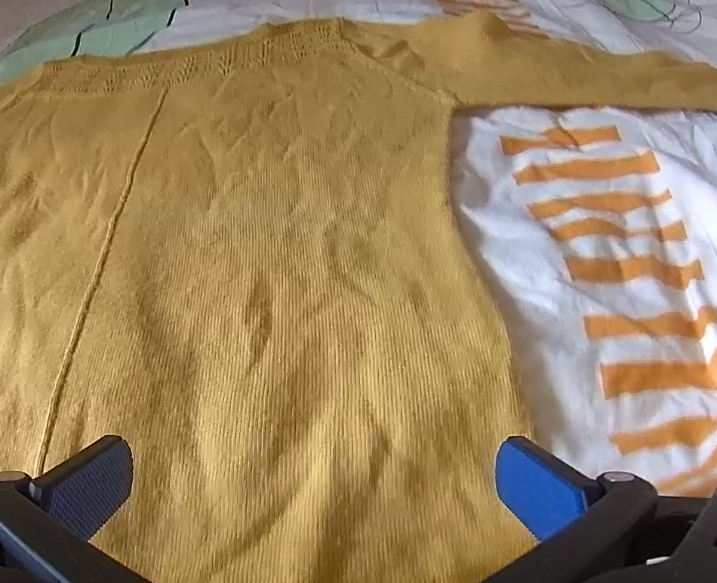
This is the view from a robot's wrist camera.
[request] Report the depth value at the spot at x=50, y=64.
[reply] The distance from the camera to the spot at x=50, y=64 is 18.0 inches.
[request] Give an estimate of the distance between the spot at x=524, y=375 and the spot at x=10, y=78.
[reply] Straight-line distance, the spot at x=524, y=375 to the spot at x=10, y=78: 20.9 inches.
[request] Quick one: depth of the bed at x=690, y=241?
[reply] From where the picture was taken, the bed at x=690, y=241 is about 11.0 inches away.
